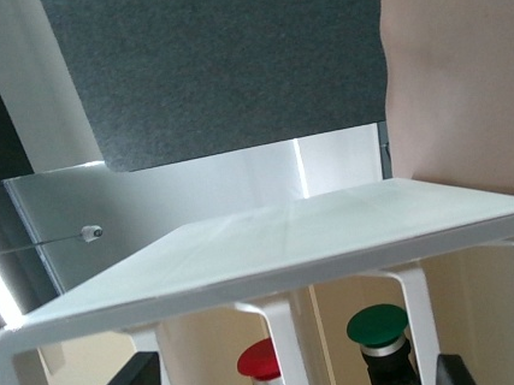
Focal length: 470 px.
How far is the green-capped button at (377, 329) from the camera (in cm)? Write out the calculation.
True size: about 2.8 cm
Opposite edges: (377, 304), (377, 348)
Size in pixels = 348 - 304 = 44 px
Depth = focal length * true size / size in pixels = 470 * 2.8 / 44 = 29.9 cm
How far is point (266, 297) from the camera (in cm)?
22.0
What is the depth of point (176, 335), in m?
0.24
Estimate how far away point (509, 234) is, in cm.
22.5
